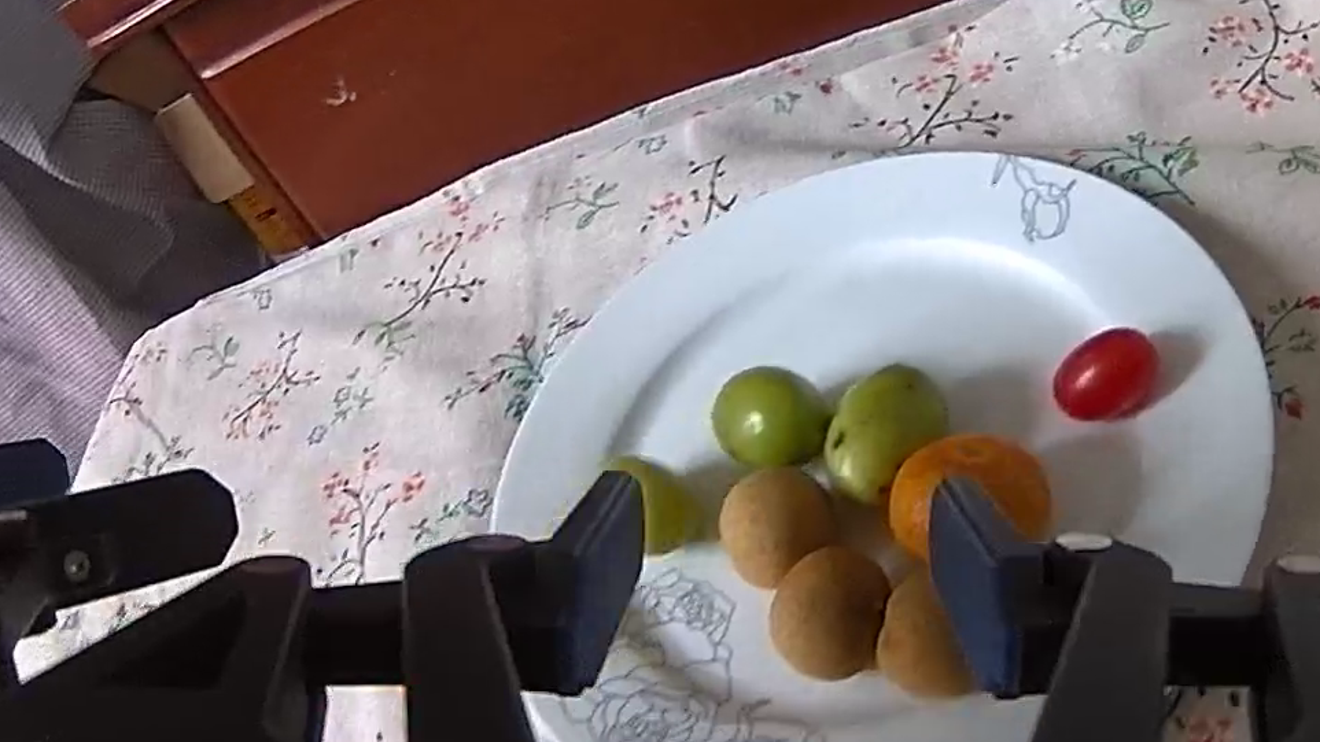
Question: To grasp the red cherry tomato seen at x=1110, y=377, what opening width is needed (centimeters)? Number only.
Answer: 2.7

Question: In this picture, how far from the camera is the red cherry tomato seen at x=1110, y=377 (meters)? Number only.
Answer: 0.231

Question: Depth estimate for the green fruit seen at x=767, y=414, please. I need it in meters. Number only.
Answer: 0.247

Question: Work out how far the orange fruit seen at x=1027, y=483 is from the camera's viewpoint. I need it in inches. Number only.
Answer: 8.3

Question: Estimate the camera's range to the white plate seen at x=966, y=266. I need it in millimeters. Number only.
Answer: 290

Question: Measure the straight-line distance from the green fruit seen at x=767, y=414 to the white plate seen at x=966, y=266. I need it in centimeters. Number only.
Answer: 7.9

